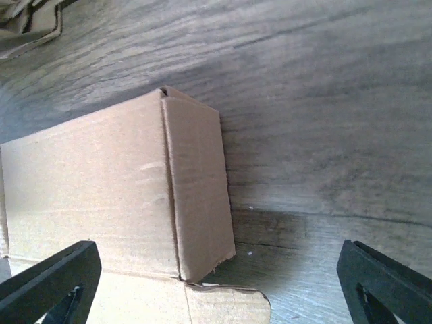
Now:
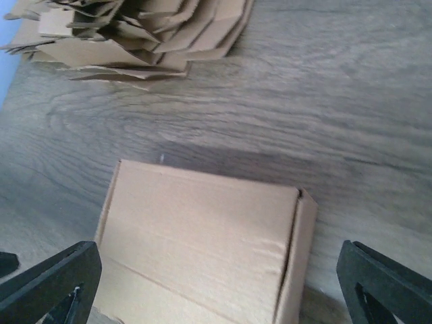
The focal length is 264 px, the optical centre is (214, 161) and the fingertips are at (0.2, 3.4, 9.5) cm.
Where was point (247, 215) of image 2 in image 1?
[120, 145]
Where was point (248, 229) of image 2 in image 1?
[126, 162]
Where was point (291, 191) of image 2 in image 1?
[154, 95]
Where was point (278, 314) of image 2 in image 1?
[179, 248]
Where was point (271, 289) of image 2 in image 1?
[165, 222]
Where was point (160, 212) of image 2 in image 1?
[46, 185]
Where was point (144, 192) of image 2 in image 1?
[28, 171]
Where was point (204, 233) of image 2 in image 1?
[89, 188]
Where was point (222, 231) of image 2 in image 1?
[104, 177]
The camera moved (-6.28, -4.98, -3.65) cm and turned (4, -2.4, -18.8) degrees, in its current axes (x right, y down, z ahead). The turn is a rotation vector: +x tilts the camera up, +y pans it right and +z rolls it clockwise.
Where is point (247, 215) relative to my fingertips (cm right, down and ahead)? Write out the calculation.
Match in image 1: (120, 145)
Lens distortion: small
Corrected for the turn = (120, 145) rotated by (-4, 2.4, 18.8) degrees = (140, 136)
Disparity in x = 140 - 247 = -107 px
Pixels from centre = 140 - 214 = -74 px
Depth = (focal length * move right - pixels from centre * move ahead) / disparity = (264 * (-6.28) - (-74) * (-3.65)) / (-107) = (-1657.92 - 270.1) / (-107) = -1928.02 / (-107) = 18.0 cm
Right of the camera = (x - centre x) * depth / focal length = (247 - 214) * 18.0 / 264 = 2.2 cm
Down from the camera = (y - centre y) * depth / focal length = (215 - 161) * 18.0 / 264 = 3.7 cm
Offset = (right, down, depth) - fingertips = (2.2, 3.7, 18.0) - (0.2, 3.4, 9.5) = (2.0, 0.3, 8.5) cm
If I closed now, would that point be between the fingertips? no
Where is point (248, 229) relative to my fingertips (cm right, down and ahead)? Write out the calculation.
Match in image 1: (126, 162)
Lens distortion: small
Corrected for the turn = (126, 162) rotated by (-4, 2.4, 18.8) degrees = (139, 154)
Disparity in x = 139 - 248 = -109 px
Pixels from centre = 139 - 214 = -75 px
Depth = (focal length * move right - pixels from centre * move ahead) / disparity = (264 * (-6.28) - (-75) * (-3.65)) / (-109) = (-1657.92 - 273.75) / (-109) = -1931.67 / (-109) = 17.7 cm
Right of the camera = (x - centre x) * depth / focal length = (248 - 214) * 17.7 / 264 = 2.3 cm
Down from the camera = (y - centre y) * depth / focal length = (229 - 161) * 17.7 / 264 = 4.6 cm
Offset = (right, down, depth) - fingertips = (2.3, 4.6, 17.7) - (0.2, 3.4, 9.5) = (2.1, 1.2, 8.2) cm
If I closed now, would that point be between the fingertips? no
